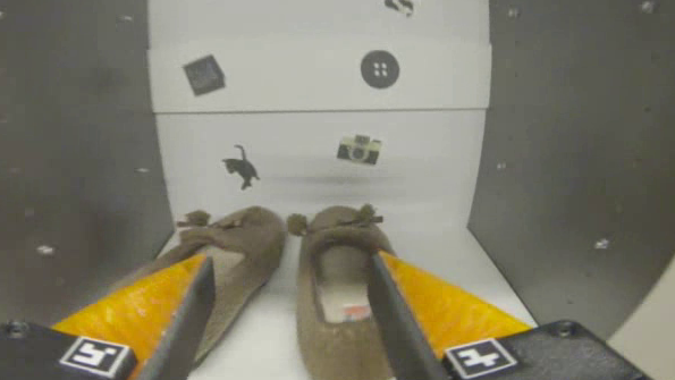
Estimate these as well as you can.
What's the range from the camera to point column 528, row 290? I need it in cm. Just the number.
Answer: 29.2
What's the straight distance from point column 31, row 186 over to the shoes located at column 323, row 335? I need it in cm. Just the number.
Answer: 20.5
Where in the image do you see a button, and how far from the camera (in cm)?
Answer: column 380, row 70, 34.0 cm
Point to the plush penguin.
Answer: Not found.
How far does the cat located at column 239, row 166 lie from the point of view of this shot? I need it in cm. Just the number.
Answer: 37.3
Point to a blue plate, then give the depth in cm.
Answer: No blue plate in this image.
